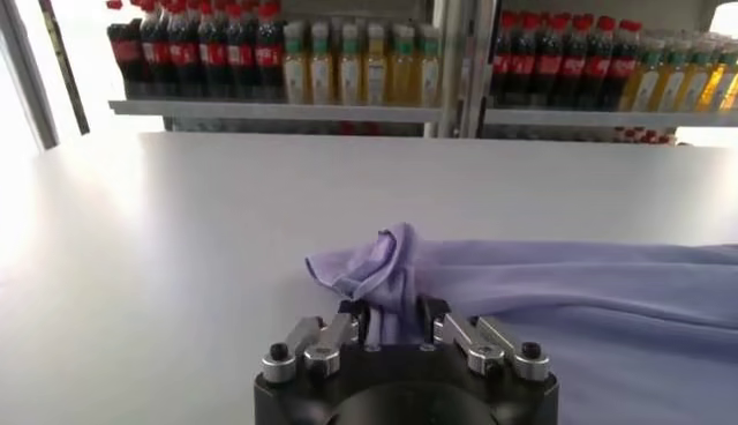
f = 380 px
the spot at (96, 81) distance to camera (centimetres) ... 156.0
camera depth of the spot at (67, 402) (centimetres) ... 16.8
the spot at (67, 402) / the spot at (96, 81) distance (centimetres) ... 183.8
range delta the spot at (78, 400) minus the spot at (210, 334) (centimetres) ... -3.7
